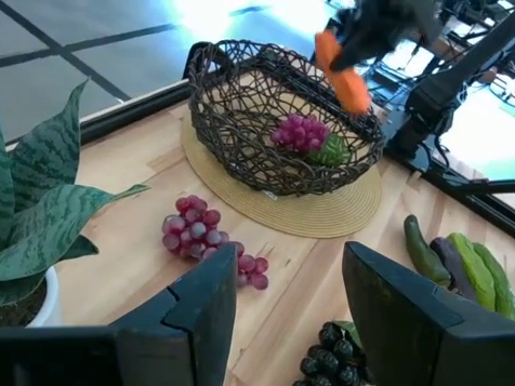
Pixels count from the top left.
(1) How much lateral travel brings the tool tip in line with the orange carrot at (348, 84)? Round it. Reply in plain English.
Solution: The lateral offset of the orange carrot at (348, 84) from the gripper fingertips is 0.10 metres to the right.
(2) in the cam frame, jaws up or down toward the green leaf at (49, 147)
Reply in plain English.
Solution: In my own camera frame, to point at the green leaf at (49, 147) I have to go up.
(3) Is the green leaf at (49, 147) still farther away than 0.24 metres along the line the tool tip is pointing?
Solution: No
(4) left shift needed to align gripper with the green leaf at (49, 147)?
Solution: Yes
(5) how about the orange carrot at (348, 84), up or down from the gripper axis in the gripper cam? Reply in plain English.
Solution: Judging by the wrist camera, the tool tip reaches alignment with the orange carrot at (348, 84) by moving up.
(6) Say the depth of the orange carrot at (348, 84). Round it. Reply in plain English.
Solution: The photo places the orange carrot at (348, 84) at a depth of 0.44 metres.
